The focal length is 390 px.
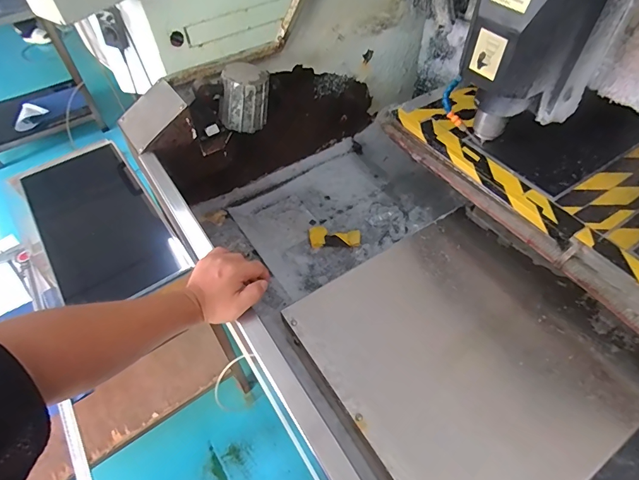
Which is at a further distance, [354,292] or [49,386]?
[354,292]

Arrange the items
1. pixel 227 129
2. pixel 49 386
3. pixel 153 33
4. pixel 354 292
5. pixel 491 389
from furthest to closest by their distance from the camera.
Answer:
1. pixel 153 33
2. pixel 227 129
3. pixel 354 292
4. pixel 491 389
5. pixel 49 386

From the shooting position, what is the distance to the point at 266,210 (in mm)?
1087

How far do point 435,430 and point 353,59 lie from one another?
0.903 meters

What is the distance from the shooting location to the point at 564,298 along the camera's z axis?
0.727 meters

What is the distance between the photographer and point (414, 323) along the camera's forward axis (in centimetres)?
72.0

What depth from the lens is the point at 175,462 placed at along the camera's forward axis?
1219 mm

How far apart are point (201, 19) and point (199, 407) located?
4.287 ft

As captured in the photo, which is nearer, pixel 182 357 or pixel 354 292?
pixel 354 292

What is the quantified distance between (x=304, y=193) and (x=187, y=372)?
64.1cm

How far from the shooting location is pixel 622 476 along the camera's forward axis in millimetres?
682

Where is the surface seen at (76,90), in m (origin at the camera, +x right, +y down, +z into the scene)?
(-1.307, -0.805, 2.099)

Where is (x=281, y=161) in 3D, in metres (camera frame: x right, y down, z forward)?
(-0.111, -0.229, 1.138)

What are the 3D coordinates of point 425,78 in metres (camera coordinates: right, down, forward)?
(0.305, -0.462, 1.121)

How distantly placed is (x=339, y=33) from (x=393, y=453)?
0.918 metres

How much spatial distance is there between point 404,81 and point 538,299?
0.769m

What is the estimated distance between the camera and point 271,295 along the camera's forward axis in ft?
2.942

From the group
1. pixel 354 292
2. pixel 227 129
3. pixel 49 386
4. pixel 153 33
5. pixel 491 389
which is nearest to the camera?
pixel 49 386

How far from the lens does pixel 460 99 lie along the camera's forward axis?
950mm

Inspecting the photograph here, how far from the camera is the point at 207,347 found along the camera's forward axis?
120.8cm

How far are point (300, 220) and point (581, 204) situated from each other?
0.637 metres

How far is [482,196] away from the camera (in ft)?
2.581

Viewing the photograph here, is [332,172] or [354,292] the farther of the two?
[332,172]
